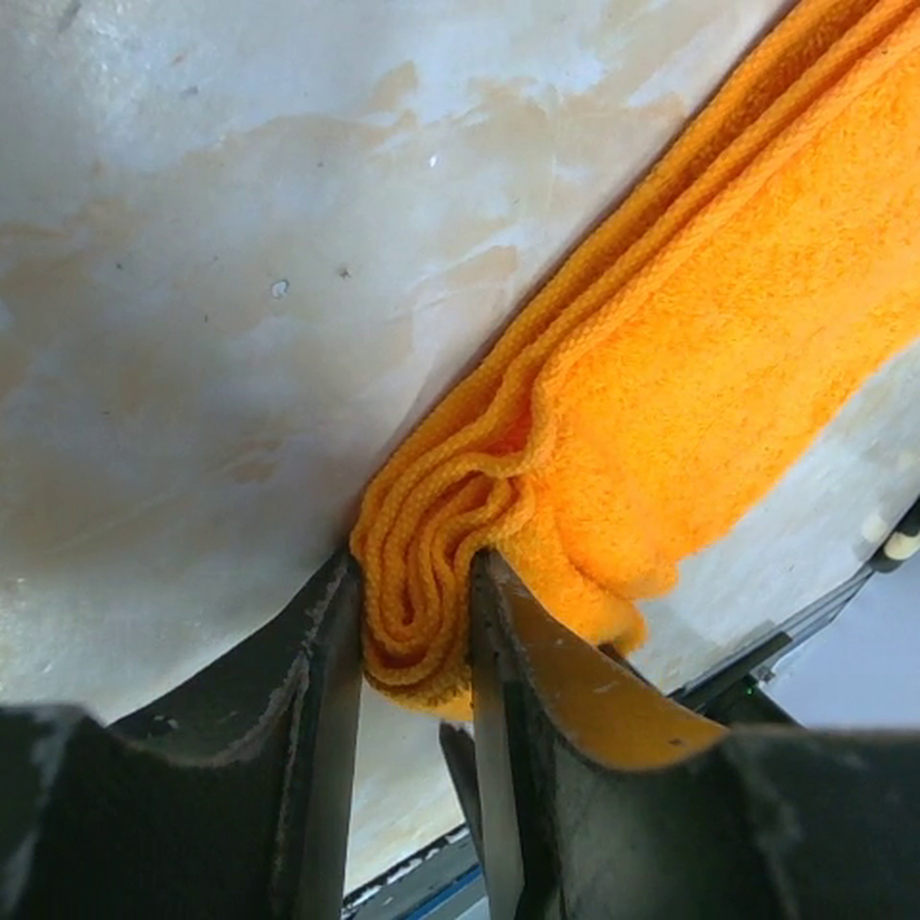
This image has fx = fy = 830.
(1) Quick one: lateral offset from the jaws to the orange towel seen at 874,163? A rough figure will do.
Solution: Right by 3in.
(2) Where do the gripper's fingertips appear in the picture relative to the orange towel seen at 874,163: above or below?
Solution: Below.
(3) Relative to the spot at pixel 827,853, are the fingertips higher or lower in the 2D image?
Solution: Higher.
